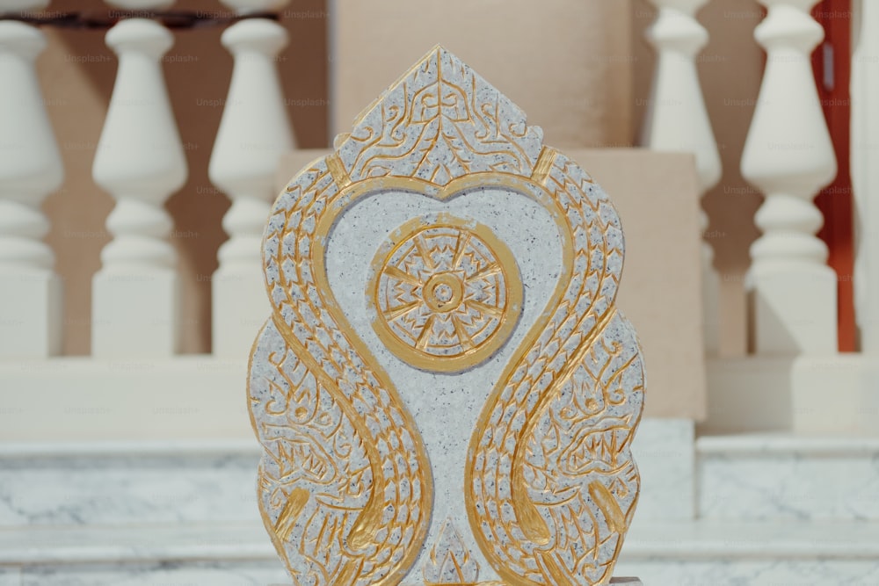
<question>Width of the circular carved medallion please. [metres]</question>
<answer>0.18</answer>
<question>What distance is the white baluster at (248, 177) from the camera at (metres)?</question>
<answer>2.45</answer>
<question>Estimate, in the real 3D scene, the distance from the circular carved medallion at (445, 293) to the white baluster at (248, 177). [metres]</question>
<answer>0.74</answer>
